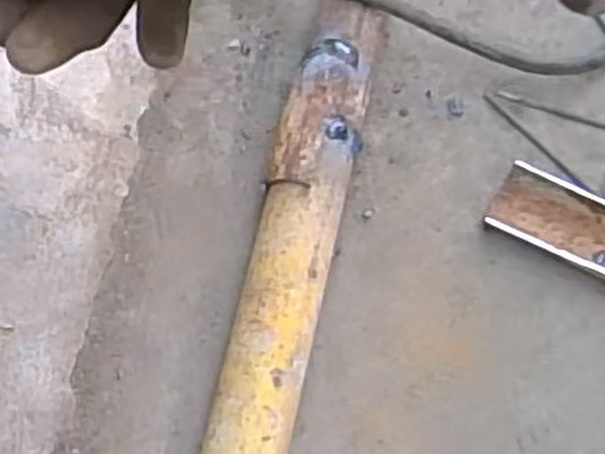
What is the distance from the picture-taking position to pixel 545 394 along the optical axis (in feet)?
1.73

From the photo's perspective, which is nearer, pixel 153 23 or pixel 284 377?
pixel 153 23

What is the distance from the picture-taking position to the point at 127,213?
0.56m

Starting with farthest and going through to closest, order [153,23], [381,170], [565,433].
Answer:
[381,170] > [565,433] > [153,23]

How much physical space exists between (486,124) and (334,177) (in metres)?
0.14

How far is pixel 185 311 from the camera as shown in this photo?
539mm

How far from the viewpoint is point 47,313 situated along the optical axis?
0.51 m

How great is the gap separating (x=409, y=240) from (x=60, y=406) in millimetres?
246

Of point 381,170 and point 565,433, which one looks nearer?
point 565,433

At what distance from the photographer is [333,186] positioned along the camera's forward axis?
53.5cm

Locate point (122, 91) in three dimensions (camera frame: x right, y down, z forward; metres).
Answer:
(-0.122, -0.091, 0.581)

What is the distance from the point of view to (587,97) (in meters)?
0.62

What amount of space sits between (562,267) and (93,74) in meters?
0.34

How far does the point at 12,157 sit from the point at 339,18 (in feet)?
0.76

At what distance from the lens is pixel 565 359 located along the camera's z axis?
0.54m

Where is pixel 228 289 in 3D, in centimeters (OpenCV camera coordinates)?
(-4.8, 4.1, 54.7)

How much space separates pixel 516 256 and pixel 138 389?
0.856 ft

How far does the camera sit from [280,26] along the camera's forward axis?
0.63 m

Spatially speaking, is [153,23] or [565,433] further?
[565,433]

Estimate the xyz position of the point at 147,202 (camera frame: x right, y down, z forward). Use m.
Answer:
(-0.103, -0.016, 0.566)

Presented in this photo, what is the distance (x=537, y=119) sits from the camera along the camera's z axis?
609 millimetres

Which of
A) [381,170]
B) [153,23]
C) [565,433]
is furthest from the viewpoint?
[381,170]

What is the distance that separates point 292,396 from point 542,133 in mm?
269
